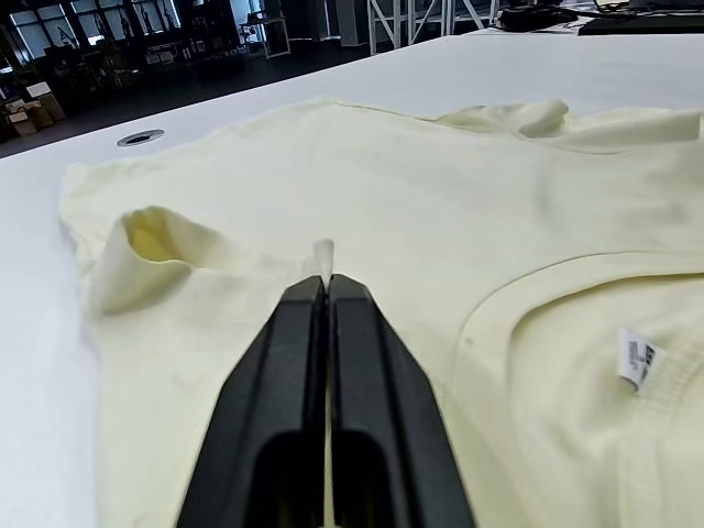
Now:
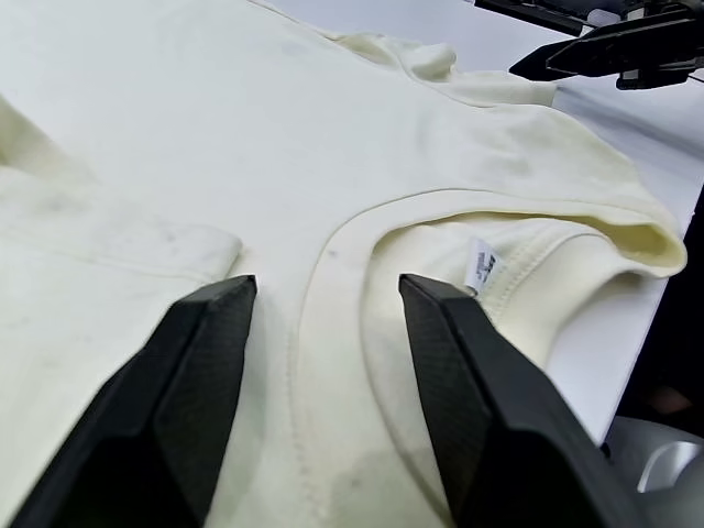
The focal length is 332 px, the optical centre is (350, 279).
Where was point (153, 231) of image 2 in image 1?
hidden
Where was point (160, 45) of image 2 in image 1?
[277, 172]
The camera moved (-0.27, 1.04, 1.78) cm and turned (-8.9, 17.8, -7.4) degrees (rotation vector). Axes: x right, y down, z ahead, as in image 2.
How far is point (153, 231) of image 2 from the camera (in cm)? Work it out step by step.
In image 1: hidden, so can't triangulate
Estimated depth ≈ 11.5 cm
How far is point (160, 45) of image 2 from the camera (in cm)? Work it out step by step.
In image 1: (277, 172)
Lens distortion: small
With the camera's turn undone = (277, 172) rotated by (8.9, -17.8, 7.4) degrees = (169, 75)
Parallax in y = 75 − 45 = 30 px
Pixels from centre = 75 − 279 = -204 px
Depth = (focal length × move down − pixels from centre × move ahead) / parallax = (332 × 1.04 − (-204) × 1.78) / 30 = (345.28 − (-363.12)) / 30 = 708.4 / 30 = 23.6 cm
